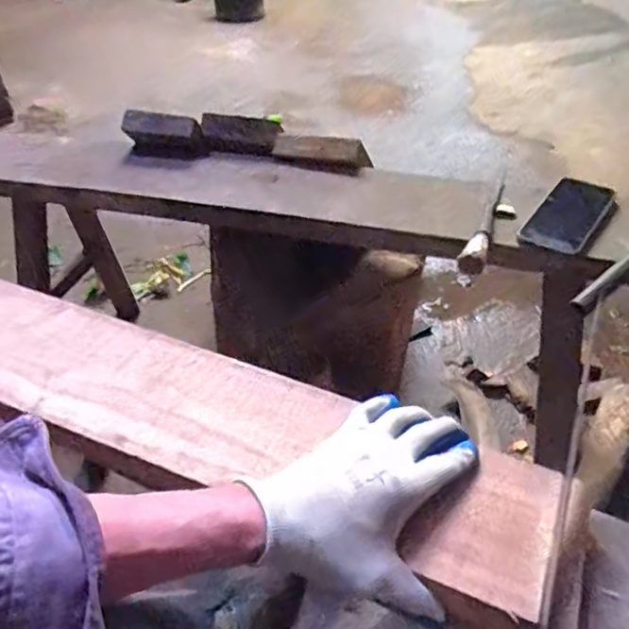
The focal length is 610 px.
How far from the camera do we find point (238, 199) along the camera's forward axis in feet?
2.86

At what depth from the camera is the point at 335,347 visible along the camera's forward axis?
102.1 centimetres

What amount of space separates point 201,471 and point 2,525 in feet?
0.62

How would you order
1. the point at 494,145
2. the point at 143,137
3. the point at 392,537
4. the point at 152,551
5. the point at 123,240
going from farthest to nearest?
the point at 494,145
the point at 123,240
the point at 143,137
the point at 392,537
the point at 152,551

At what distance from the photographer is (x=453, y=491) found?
454 millimetres

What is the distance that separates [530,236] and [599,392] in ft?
1.77

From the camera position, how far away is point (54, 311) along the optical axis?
646 millimetres

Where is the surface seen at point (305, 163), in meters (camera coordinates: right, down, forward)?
(-0.014, -0.231, 0.941)

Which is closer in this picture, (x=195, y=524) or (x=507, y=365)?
(x=195, y=524)

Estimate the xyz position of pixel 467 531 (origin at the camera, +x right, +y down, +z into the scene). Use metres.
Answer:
(0.108, 0.152, 0.432)

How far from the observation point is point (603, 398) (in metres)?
1.13

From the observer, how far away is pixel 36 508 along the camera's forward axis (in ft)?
1.04

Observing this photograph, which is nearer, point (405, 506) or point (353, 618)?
point (405, 506)

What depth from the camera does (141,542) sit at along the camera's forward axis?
34.1cm

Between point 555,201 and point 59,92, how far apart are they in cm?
220.8

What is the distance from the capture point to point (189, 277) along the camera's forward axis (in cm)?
150.2

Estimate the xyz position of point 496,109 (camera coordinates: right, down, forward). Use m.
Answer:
(0.696, -0.786, 2.353)

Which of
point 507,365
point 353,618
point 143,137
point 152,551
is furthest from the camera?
point 507,365

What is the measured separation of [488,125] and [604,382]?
135.6 centimetres

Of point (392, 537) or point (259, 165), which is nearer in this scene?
point (392, 537)

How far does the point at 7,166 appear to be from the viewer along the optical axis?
3.219ft

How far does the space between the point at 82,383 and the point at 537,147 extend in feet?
5.91

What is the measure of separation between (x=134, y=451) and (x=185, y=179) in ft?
1.75
